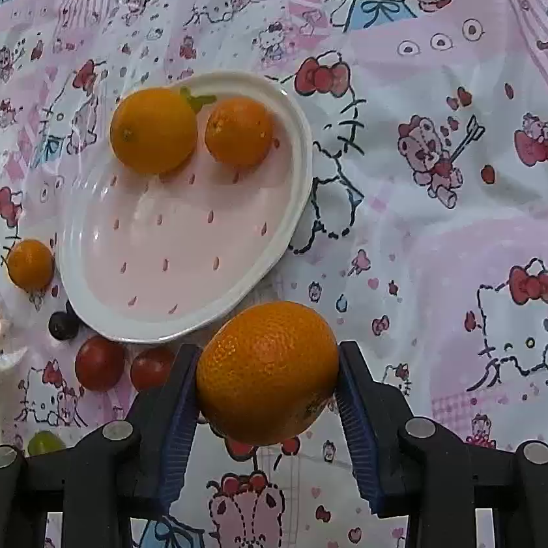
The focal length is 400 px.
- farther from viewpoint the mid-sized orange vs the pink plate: the pink plate
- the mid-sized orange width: 4.2 cm
